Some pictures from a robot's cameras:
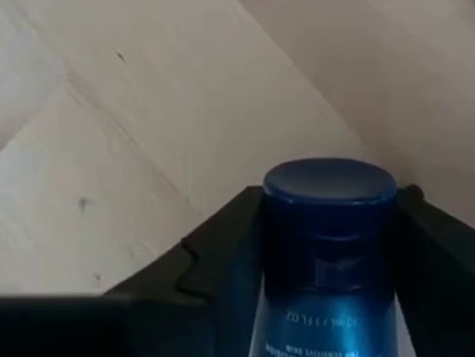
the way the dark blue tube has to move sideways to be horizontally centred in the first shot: left.
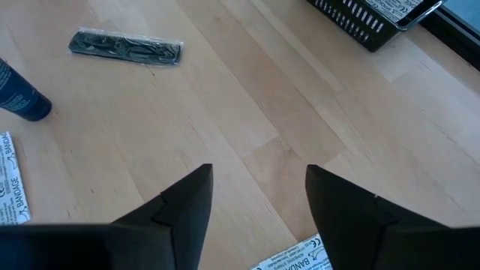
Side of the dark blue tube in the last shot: left.
